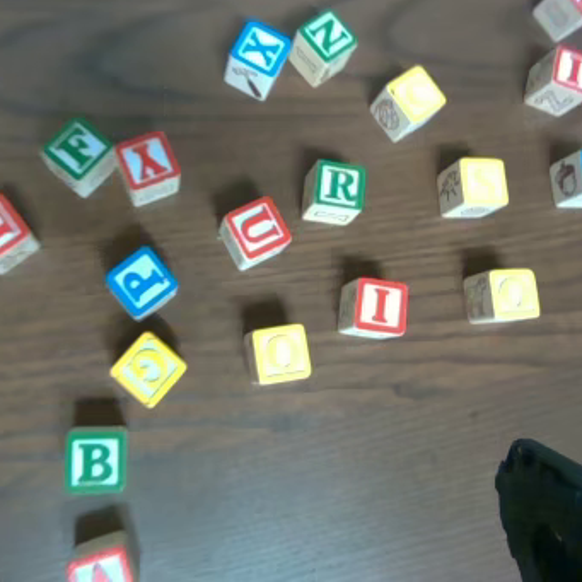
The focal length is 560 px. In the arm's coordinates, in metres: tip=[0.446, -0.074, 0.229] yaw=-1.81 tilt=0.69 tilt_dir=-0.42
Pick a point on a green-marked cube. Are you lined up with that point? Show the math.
Green-marked cube: at (94, 444)
Where the gripper would land if lowered straight down: (165, 419)
Error right in the image: about -0.037 m
Error up in the image: about -0.012 m
Image right, in the arm's axes = (cos(yaw), sin(yaw)) = (cos(-1.81), sin(-1.81)) = (-0.237, -0.972)
Image up, in the arm's axes = (-sin(yaw), cos(yaw)) = (0.972, -0.237)
Move = error right * image right + error up * image up = -0.037 * (-0.237, -0.972) + (-0.012) * (0.972, -0.237) = (-0.003, 0.039) m
New position = tip + move = (0.446, -0.074) + (-0.003, 0.039) = (0.443, -0.035) m
Distance to move = sqrt((-0.003)^2 + 0.039^2) = 0.039 m
Lined up (within 0.02 m)? 0.039 >= 0.02, so no
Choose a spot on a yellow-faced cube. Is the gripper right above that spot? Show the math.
Yellow-faced cube: at (147, 369)
Where the gripper would land if lowered straight down: (165, 419)
Error right in the image: about -0.011 m
Error up in the image: about 0.027 m
Image right, in the arm's axes = (cos(yaw), sin(yaw)) = (cos(-1.81), sin(-1.81)) = (-0.237, -0.972)
Image up, in the arm's axes = (-sin(yaw), cos(yaw)) = (0.972, -0.237)
Move = error right * image right + error up * image up = -0.011 * (-0.237, -0.972) + 0.027 * (0.972, -0.237) = (0.029, 0.004) m
New position = tip + move = (0.446, -0.074) + (0.029, 0.004) = (0.475, -0.070) m
Distance to move = sqrt(0.029^2 + 0.004^2) = 0.029 m
Lined up (within 0.02 m)? 0.029 >= 0.02, so no
